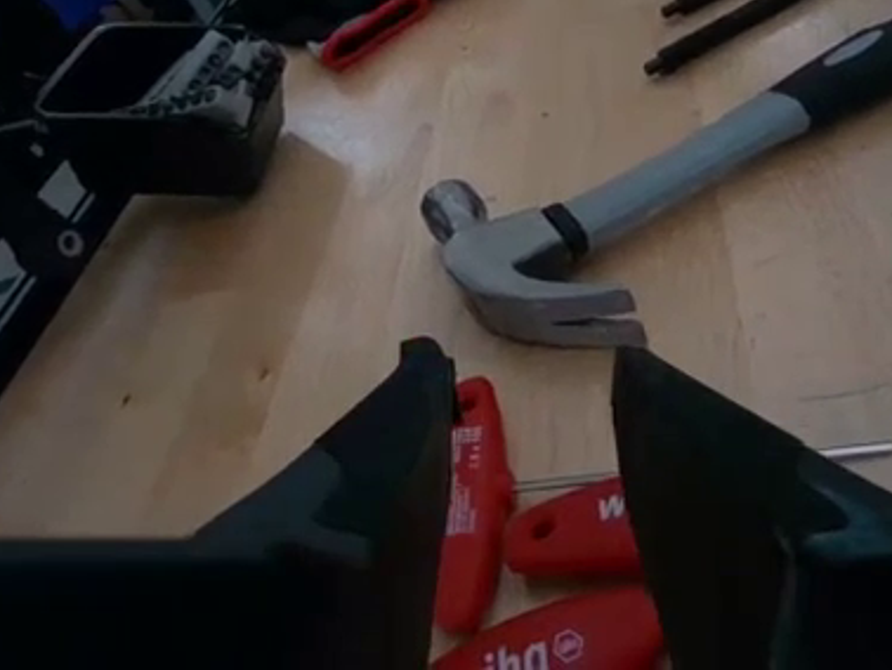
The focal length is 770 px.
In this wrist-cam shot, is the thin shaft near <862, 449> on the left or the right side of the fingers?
right

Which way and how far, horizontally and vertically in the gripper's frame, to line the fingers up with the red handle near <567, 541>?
right: 18 mm, then down: 83 mm

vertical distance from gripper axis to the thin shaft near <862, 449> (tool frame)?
down: 60 mm

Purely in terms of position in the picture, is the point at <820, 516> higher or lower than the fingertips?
lower

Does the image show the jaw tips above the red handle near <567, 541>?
yes

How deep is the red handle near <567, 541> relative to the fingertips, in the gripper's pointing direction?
65 mm

